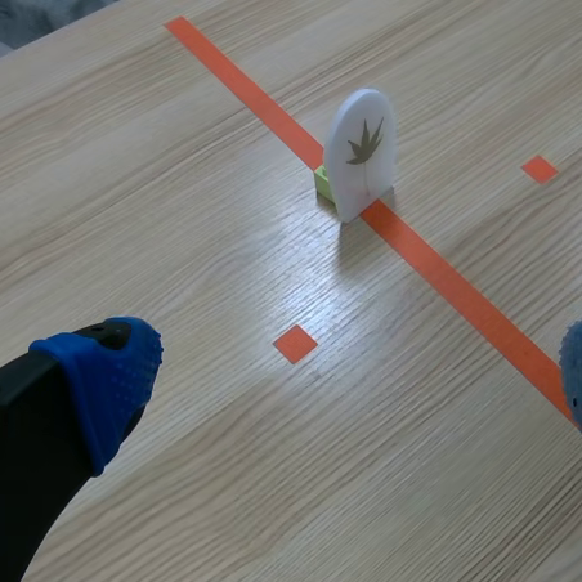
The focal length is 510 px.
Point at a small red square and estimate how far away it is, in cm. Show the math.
Position in the image: (295, 344)
Opposite edges: (283, 355), (307, 333)
Span in pixels = sqrt((307 - 283)**2 + (355 - 333)**2) = 33 px
Actual span ~ 2.0 cm
Depth = focal length * actual span / span in pixels = 510 * 2.0 / 33 = 30.9 cm
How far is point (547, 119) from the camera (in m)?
0.381
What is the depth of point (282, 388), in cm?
30.0
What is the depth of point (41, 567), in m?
0.266
